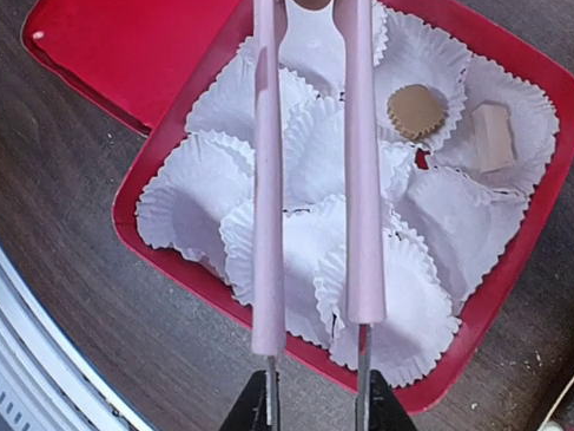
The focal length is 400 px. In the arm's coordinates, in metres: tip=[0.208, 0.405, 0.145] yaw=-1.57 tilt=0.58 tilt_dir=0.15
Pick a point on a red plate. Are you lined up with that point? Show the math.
Red plate: pixel (142, 19)
Where the gripper would land: (337, 313)
Gap right in the image ≈ -0.132 m
Gap up in the image ≈ 0.188 m
Image right, in the arm's axes = (cos(yaw), sin(yaw)) = (cos(-1.57), sin(-1.57)) = (0.001, -1.000)
Image up, in the arm's axes = (-sin(yaw), cos(yaw)) = (1.000, 0.001)
Move = gap right × image right + gap up × image up = -0.132 × (0.001, -1.000) + 0.188 × (1.000, 0.001) = (0.188, 0.132) m
New position = tip + move = (0.208, 0.405) + (0.188, 0.132) = (0.396, 0.537) m
Length of the move = √(0.188² + 0.132²) = 0.230 m
Lined up (within 0.02 m)? 0.230 ≥ 0.02, so no
